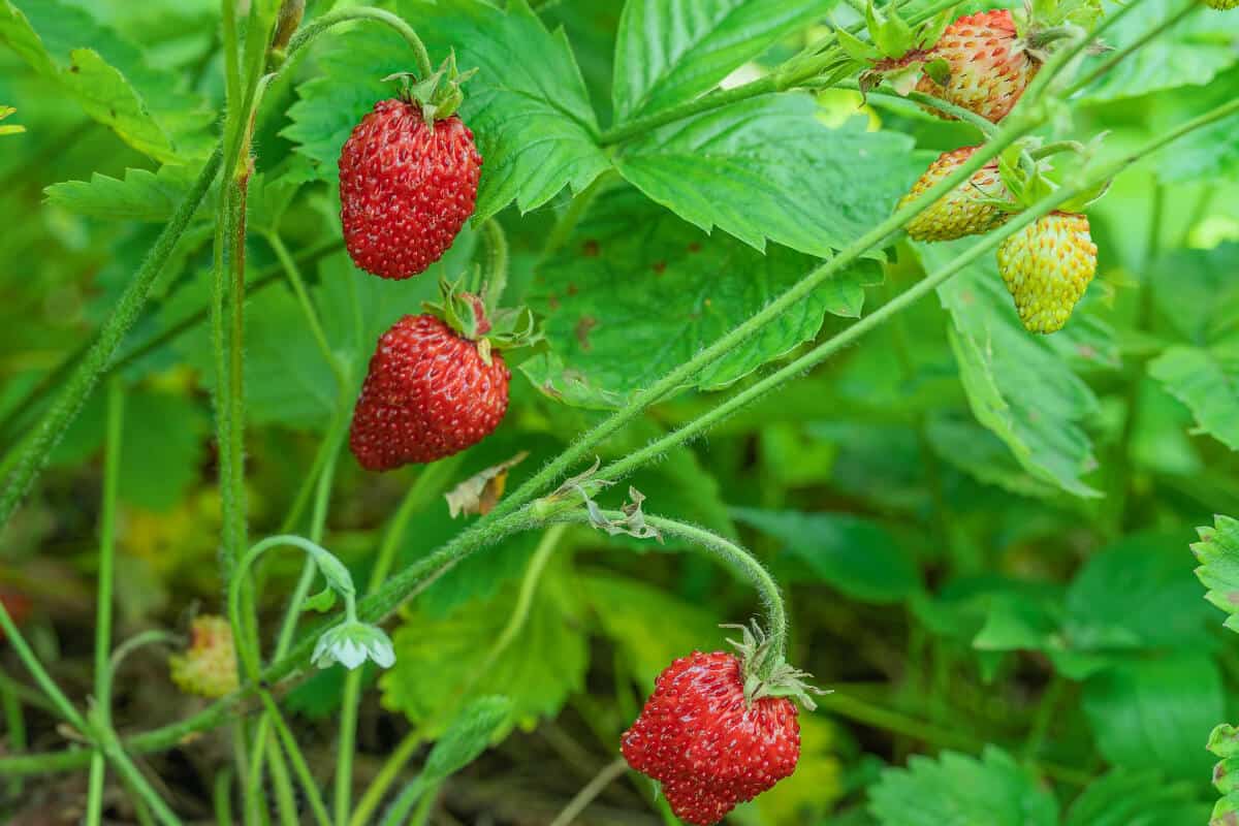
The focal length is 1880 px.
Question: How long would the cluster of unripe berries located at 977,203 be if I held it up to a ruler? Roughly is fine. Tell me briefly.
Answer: I make the cluster of unripe berries located at 977,203 about 3 cm.

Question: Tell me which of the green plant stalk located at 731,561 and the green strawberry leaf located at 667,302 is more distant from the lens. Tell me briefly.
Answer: That's the green strawberry leaf.

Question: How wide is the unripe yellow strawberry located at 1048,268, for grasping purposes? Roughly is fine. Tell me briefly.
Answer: Roughly 1 cm.

